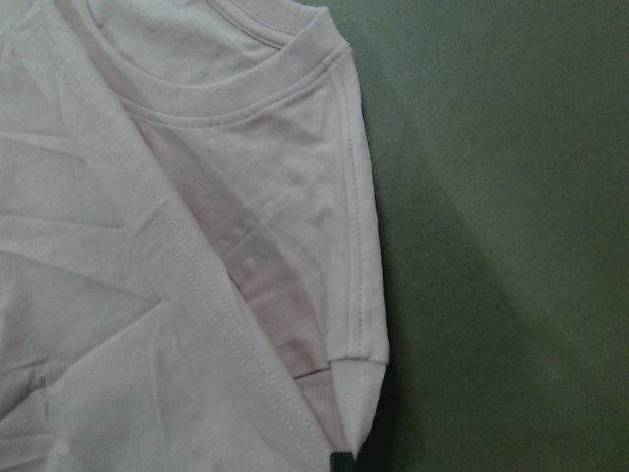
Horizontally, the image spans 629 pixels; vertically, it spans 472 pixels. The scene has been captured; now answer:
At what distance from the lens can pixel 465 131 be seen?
7.80 inches

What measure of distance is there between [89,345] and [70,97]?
0.128 m

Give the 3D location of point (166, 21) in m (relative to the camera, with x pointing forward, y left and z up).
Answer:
(0.227, 0.075, 0.107)

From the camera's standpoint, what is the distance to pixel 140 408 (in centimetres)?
21.5

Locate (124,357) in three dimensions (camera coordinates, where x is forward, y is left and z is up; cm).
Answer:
(22.0, 9.3, -5.9)

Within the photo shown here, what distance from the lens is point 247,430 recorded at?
0.191m

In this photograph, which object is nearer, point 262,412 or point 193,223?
point 262,412

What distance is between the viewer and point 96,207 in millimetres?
235

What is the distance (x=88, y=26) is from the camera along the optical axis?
0.240 m

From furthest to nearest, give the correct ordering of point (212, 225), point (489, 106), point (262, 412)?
point (212, 225), point (489, 106), point (262, 412)

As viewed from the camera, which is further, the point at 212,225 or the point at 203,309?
the point at 212,225

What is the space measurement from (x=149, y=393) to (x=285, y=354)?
0.227 ft

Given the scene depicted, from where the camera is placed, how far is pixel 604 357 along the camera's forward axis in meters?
0.183

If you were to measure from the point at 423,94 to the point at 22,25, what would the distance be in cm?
22.1

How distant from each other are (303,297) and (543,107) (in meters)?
0.132

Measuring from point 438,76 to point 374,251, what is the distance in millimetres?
84

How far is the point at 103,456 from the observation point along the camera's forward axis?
21.7 cm

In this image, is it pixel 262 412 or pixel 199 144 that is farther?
pixel 199 144

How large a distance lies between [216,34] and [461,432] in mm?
212

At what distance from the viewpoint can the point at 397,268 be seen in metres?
0.199

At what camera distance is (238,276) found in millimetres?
215

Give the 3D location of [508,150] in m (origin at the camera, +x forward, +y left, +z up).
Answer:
(0.195, -0.083, 0.036)

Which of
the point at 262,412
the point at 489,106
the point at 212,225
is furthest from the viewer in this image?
the point at 212,225
